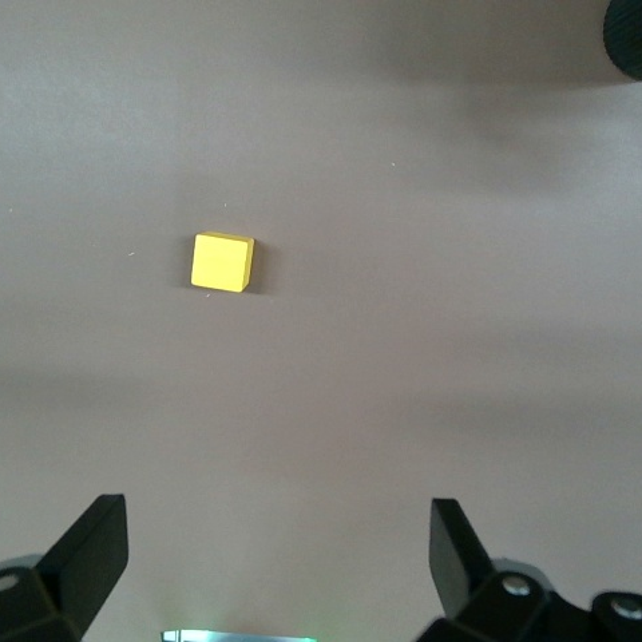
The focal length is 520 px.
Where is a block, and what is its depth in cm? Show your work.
Position in the image: (222, 262)
Endpoints: (192, 257), (251, 265)
Apparent size = √((251 − 192)² + (265 − 257)²) = 60 px
Actual size ≈ 5.6 cm
Distance = focal length × actual size ÷ apparent size = 520 × 5.6 ÷ 60 = 48.5 cm
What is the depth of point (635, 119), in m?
0.502
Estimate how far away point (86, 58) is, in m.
0.497
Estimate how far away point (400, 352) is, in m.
0.561
